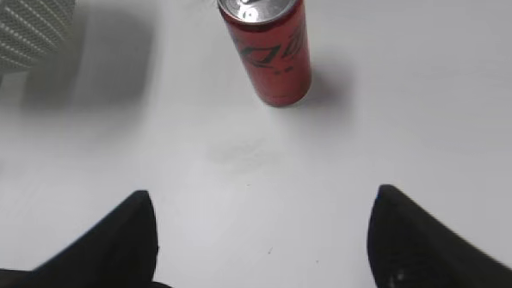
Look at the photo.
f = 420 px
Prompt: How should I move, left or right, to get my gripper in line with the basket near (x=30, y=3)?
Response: left

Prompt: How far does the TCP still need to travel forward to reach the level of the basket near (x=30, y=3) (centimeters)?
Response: around 20.6 centimeters

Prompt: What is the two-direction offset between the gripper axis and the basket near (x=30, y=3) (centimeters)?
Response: 15.5 centimeters to the left, 3.4 centimeters up

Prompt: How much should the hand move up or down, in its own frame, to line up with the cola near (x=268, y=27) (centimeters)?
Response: 2.8 centimeters up

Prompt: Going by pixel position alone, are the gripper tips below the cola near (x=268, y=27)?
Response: yes

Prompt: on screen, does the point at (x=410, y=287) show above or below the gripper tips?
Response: below

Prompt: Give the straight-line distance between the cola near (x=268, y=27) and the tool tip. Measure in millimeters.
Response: around 155 millimeters

